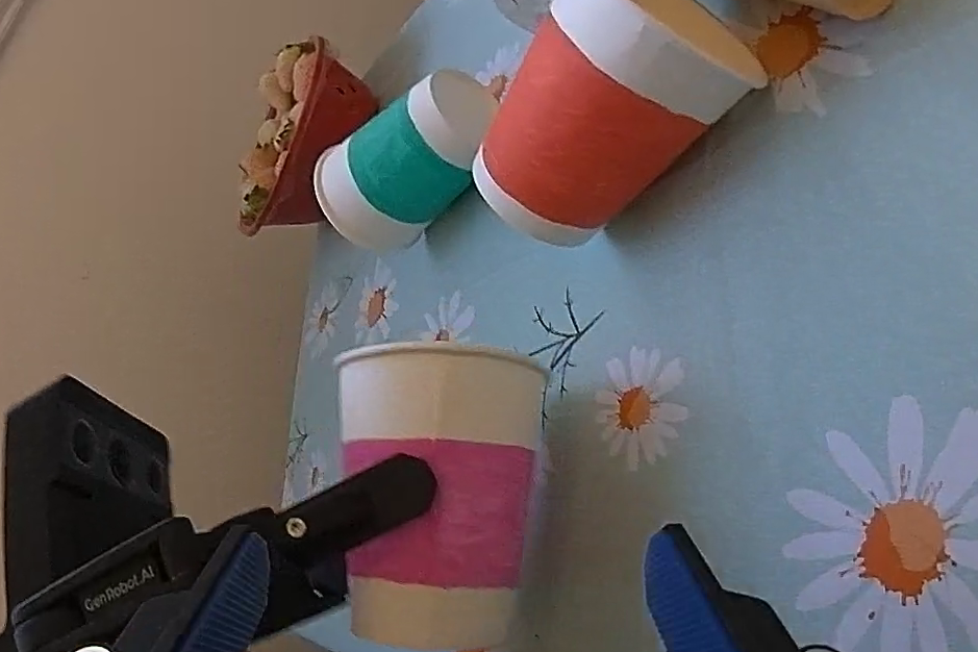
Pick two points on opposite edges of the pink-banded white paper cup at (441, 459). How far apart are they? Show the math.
Real size ≈ 9.1 cm
Edge pixels: (441, 342), (441, 649)
Size in the image = 649 − 342 = 307 px
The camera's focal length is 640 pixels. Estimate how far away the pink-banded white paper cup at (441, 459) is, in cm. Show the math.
Distance = focal length × real size ÷ size in the image = 640 × 9.1 ÷ 307 = 19.0 cm
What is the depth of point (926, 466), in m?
0.116
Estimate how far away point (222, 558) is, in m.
0.101
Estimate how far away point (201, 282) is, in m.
0.780
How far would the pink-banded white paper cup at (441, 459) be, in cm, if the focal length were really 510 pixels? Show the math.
Distance = focal length × real size ÷ size in the image = 510 × 9.1 ÷ 307 = 15.1 cm
